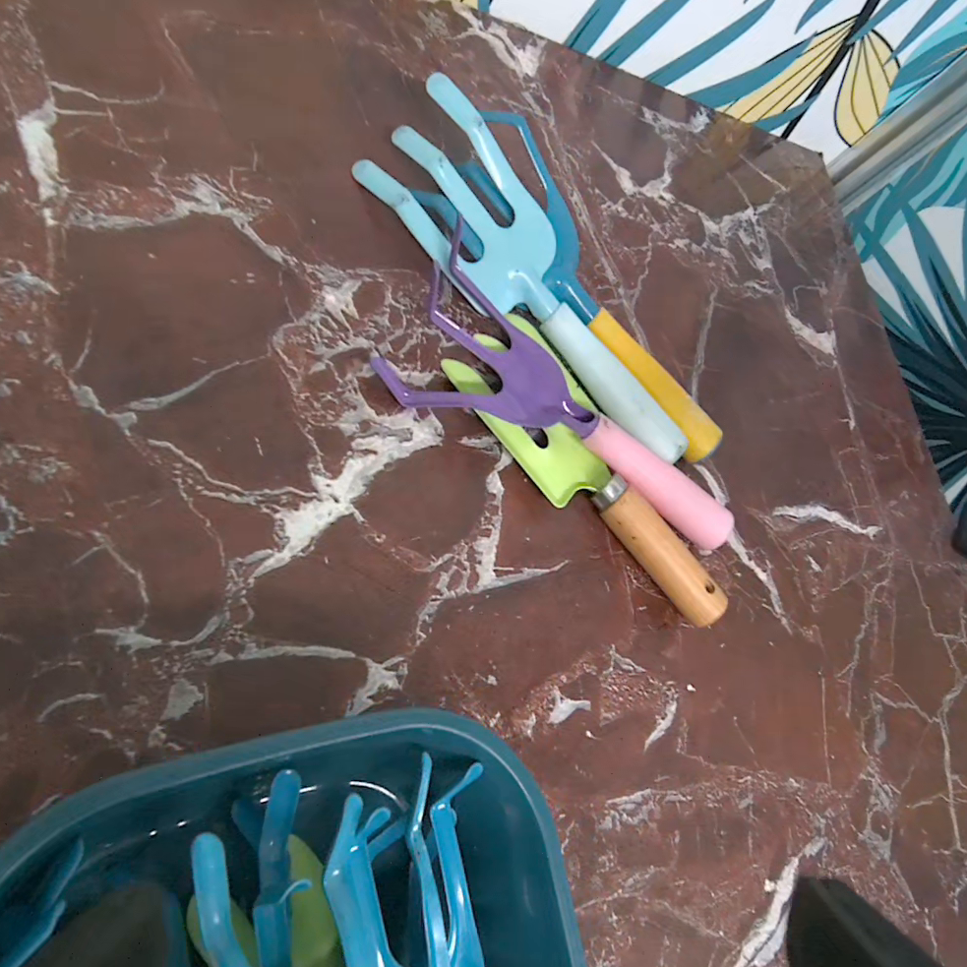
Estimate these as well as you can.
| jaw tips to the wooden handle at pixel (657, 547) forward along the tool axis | 23.7 centimetres |
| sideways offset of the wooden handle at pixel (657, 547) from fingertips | Right 9.3 centimetres |
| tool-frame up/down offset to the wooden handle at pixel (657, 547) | Down 7.0 centimetres |
